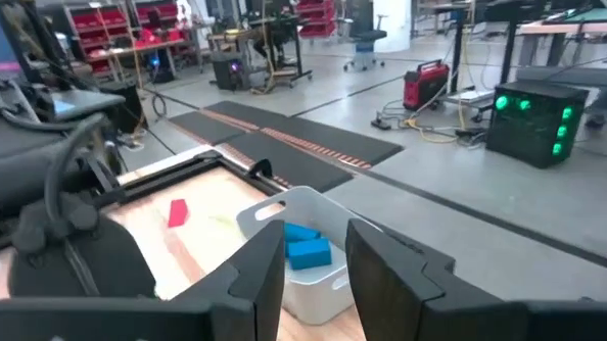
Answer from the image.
### how far forward must the claw go to be level with the white bin @ [318, 297]
I need it in mm.
approx. 220 mm

### What's the sideways correction so the jaws line up with the white bin @ [318, 297]? I need it in mm.
right: 27 mm

### How far must the end effector move forward until its tips are level with the block @ [309, 252]? I need it in mm.
approx. 318 mm

### How far do you have to raise or lower the gripper, in its own frame, to point straight at the white bin @ [318, 297]? I need it in mm.
down: 213 mm

### Looking through the gripper camera, what's the vertical distance between the gripper's aim line and the block @ [309, 252]? I need it in mm.
down: 216 mm

